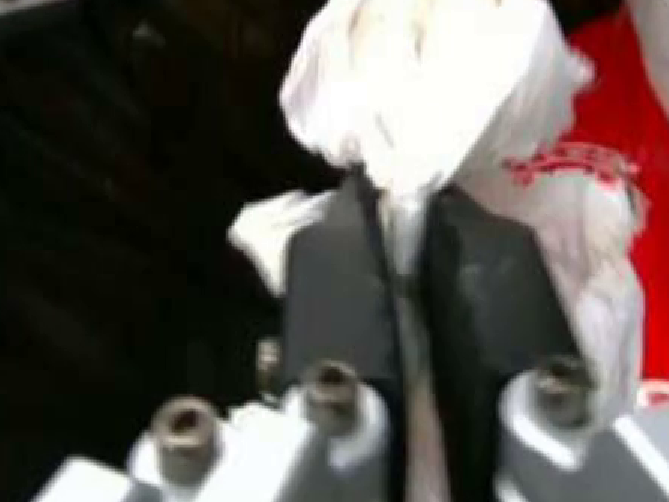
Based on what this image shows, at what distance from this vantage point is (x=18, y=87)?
19.4 cm

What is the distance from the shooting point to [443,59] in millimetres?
133

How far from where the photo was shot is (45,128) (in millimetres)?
200

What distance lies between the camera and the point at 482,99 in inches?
5.12

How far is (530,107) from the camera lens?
132 millimetres

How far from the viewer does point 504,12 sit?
13.4cm

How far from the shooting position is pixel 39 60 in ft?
0.642
